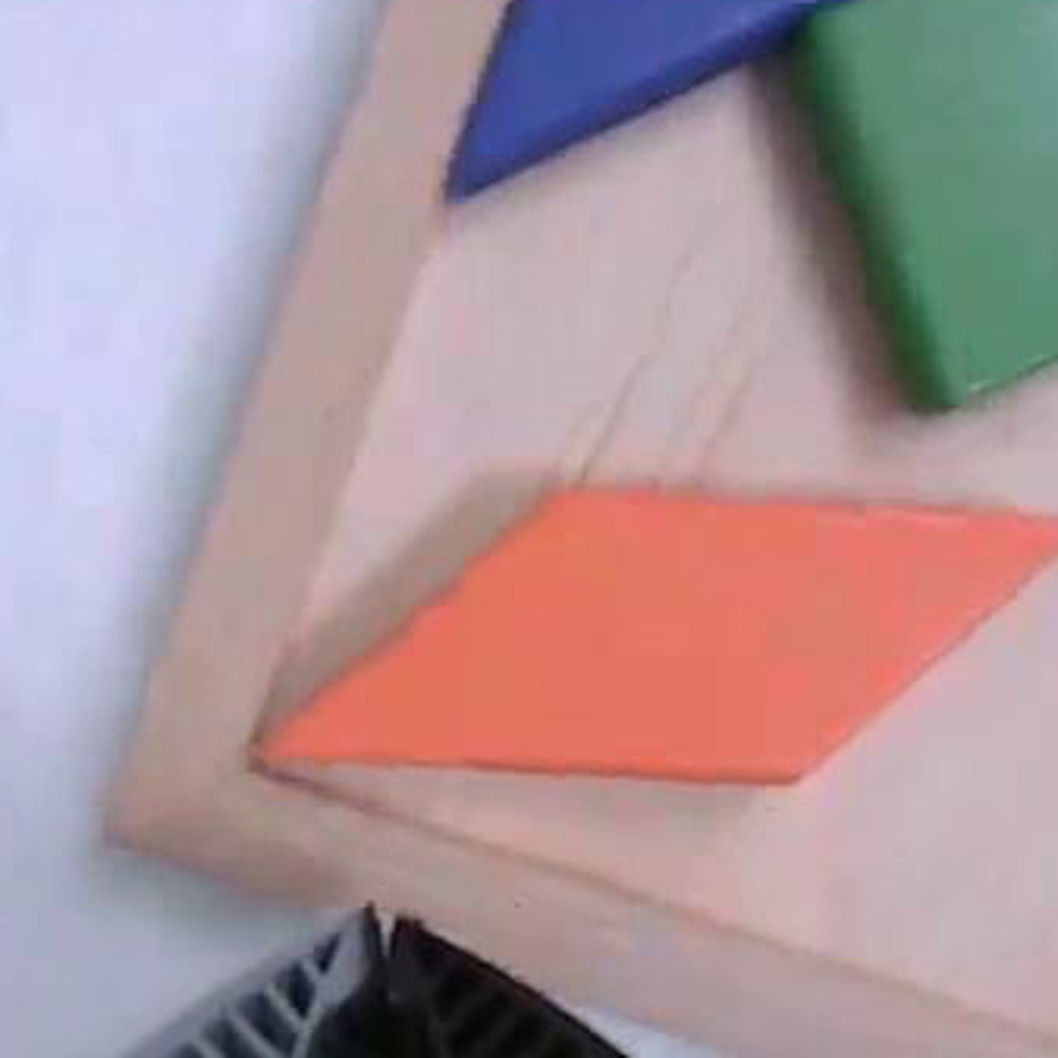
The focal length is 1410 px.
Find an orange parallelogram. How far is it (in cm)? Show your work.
Position in the image: (667, 638)
Endpoints: (665, 781), (678, 493)
Apparent size = sqrt((678 - 665)^2 + (781 - 493)^2) = 288 px
Real size ≈ 2.7 cm
Distance = focal length * real size / apparent size = 1410 * 2.7 / 288 = 13.2 cm
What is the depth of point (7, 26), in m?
0.13
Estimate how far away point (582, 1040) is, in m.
0.11
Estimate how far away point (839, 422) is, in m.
0.13
